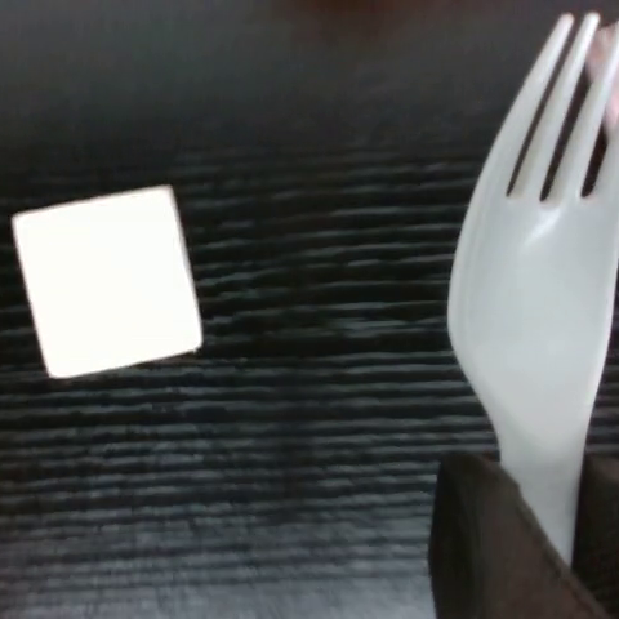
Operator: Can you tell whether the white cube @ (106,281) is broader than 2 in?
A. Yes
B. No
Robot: B. No
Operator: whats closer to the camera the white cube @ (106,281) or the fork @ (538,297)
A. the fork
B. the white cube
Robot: A. the fork
